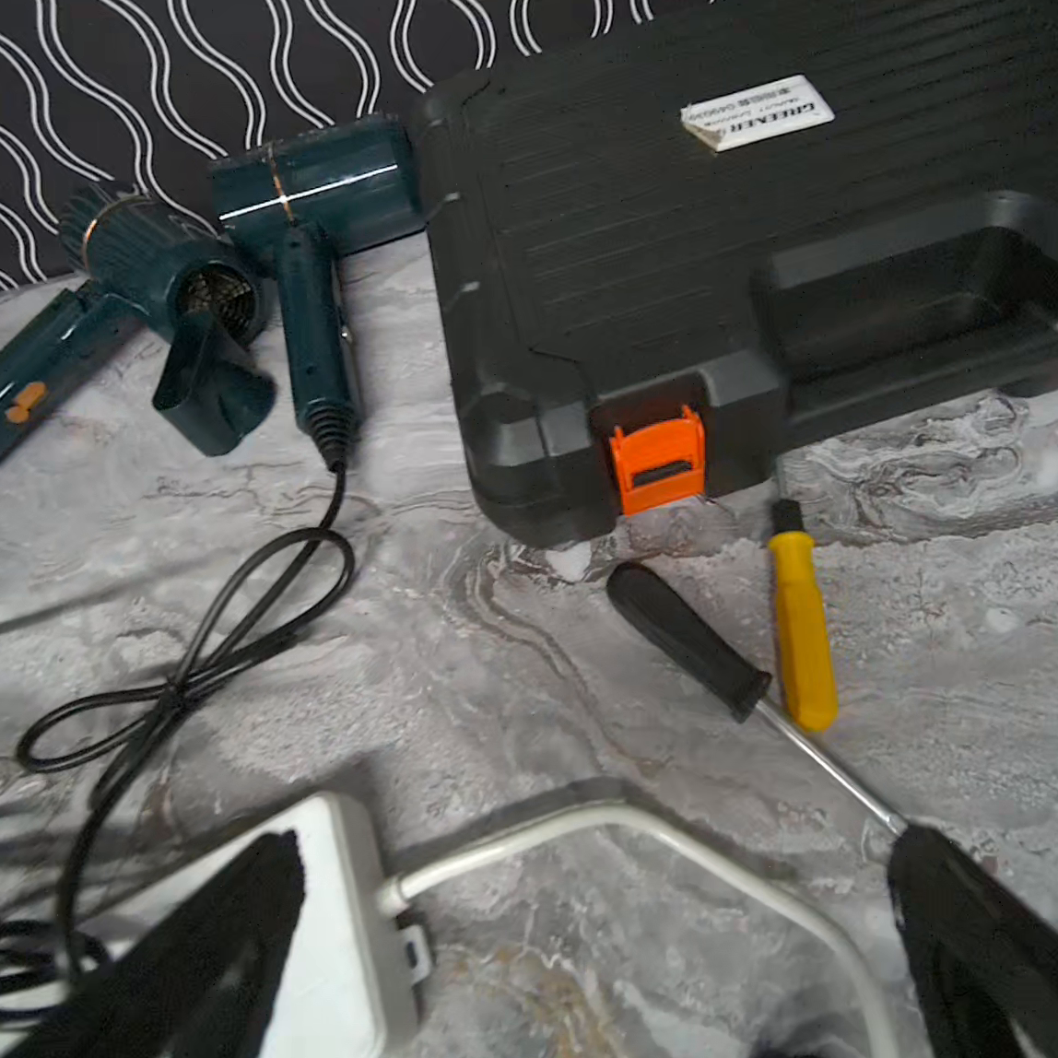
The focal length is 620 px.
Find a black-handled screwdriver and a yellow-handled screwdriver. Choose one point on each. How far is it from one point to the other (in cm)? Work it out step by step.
Black-handled screwdriver: at (689, 638), depth ~ 24.2 cm
Yellow-handled screwdriver: at (798, 633), depth ~ 23.9 cm
Gap across the image ~ 4.2 cm
Depth gap = 24.2 - 23.9 = 0.3 cm
Straight-line distance = sqrt(gap across the image**2 + depth gap**2) = sqrt(4.2**2 + 0.3**2) = 4.2 cm
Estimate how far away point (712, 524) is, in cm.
28.5
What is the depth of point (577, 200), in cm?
29.3
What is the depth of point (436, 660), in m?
0.269
